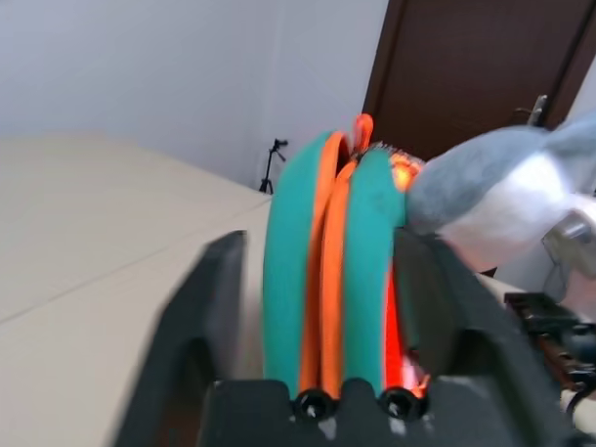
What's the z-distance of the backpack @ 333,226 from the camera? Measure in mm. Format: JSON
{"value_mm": 189}
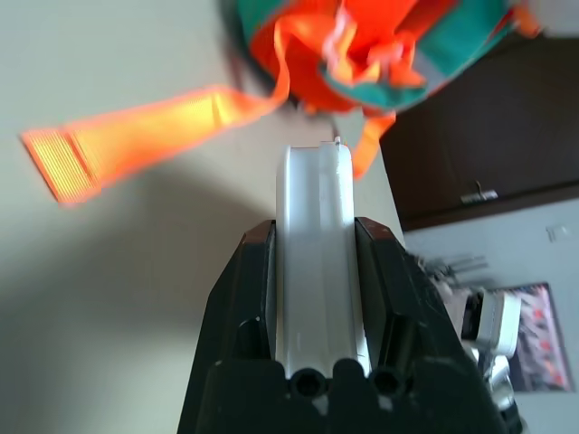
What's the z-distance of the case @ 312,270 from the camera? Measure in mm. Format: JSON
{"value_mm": 109}
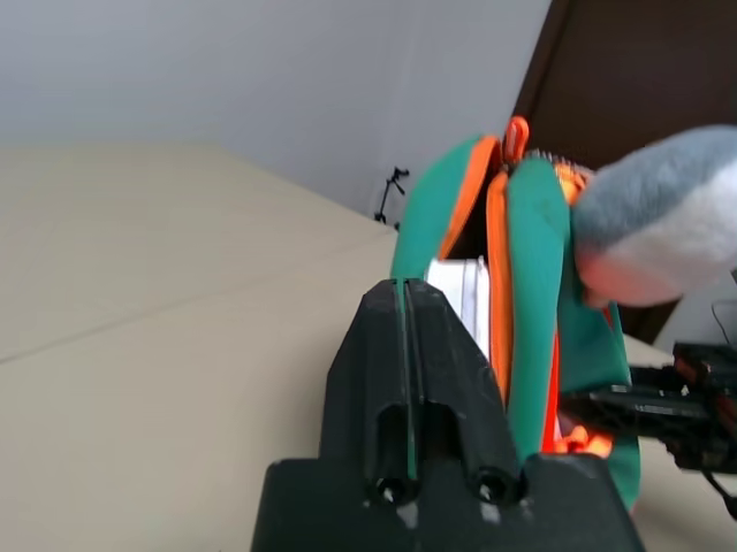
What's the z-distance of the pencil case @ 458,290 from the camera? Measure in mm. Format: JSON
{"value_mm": 185}
